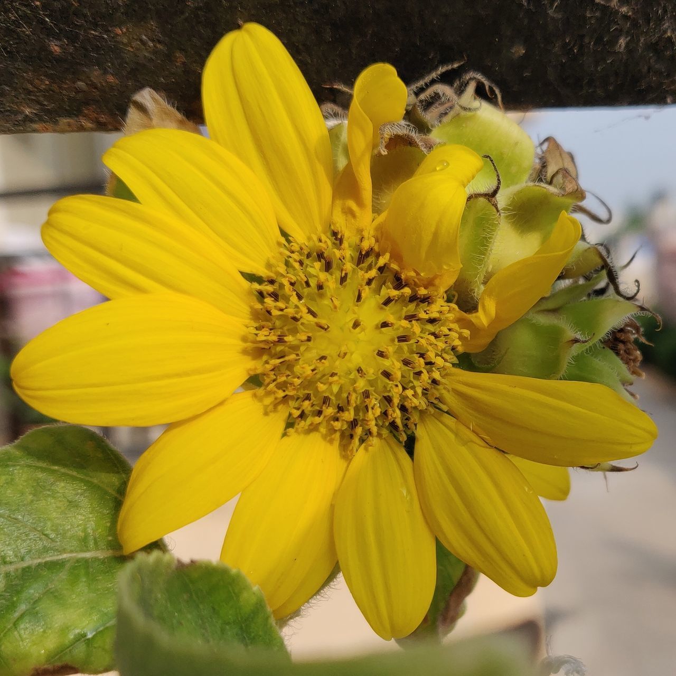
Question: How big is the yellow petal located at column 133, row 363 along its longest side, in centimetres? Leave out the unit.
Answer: 4.0

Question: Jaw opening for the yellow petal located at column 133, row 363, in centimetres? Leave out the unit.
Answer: 2.2

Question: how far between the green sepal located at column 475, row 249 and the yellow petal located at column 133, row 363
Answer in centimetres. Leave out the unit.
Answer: 6.4

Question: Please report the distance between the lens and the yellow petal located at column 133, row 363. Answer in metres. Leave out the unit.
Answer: 0.133

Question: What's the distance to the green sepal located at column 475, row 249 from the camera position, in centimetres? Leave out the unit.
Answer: 13.9

